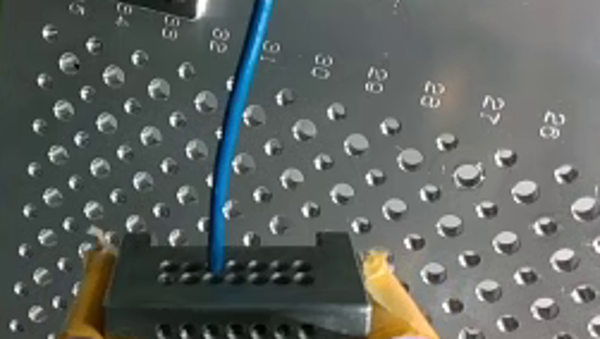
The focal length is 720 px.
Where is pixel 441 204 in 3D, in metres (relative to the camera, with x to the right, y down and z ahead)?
(0.051, 0.013, 0.269)

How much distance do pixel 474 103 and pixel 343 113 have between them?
0.151 ft

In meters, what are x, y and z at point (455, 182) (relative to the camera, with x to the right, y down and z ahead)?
(0.055, 0.005, 0.266)

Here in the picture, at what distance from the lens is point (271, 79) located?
26.9cm

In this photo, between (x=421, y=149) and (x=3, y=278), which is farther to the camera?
(x=3, y=278)

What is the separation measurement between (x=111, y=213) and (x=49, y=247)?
0.122 feet

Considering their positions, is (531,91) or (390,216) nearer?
(531,91)

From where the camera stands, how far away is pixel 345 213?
0.278 meters

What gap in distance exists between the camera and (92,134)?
291 millimetres

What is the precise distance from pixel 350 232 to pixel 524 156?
0.222ft

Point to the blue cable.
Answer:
[240, 94]

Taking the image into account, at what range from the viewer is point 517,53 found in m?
0.250

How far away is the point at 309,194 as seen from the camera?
279mm

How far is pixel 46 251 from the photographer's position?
0.313 metres

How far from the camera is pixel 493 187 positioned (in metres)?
0.264

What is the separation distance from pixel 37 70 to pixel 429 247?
0.171m

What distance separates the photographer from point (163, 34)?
0.896 feet

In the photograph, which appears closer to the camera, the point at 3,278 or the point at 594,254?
the point at 594,254
